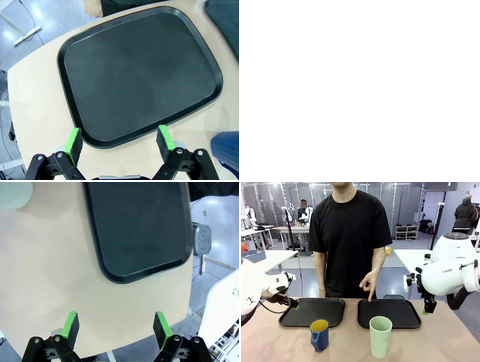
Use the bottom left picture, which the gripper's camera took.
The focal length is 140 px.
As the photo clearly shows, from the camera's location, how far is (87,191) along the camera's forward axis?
8.65 inches

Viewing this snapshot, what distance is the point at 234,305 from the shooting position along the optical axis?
0.668 m

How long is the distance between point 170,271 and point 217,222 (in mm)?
1854

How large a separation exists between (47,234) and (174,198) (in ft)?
1.016

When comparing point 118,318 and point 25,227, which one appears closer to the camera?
point 25,227

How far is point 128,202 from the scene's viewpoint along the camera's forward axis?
0.840ft

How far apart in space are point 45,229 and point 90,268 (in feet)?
0.414

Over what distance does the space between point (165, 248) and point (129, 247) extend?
0.328 feet

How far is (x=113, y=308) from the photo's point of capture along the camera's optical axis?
1.078 feet

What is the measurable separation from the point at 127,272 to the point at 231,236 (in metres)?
2.467

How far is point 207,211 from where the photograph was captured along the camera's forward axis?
4.462 ft

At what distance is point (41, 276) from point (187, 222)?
15.07 inches

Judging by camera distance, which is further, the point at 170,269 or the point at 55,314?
the point at 170,269

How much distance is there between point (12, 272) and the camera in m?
0.222

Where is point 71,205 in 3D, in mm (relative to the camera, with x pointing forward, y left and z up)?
(227, 93, 134)

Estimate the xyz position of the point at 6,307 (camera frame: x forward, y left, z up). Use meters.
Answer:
(0.235, 0.275, -0.078)

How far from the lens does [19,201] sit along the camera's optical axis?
7.25 inches

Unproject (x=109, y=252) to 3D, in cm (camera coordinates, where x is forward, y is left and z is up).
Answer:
(27.7, 2.1, 4.7)

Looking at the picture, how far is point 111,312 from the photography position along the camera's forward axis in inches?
13.02

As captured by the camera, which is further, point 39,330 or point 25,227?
point 39,330

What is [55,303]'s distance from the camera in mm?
276

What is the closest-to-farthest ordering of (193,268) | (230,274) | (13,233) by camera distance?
1. (13,233)
2. (230,274)
3. (193,268)

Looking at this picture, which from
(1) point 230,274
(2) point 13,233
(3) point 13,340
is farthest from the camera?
(1) point 230,274
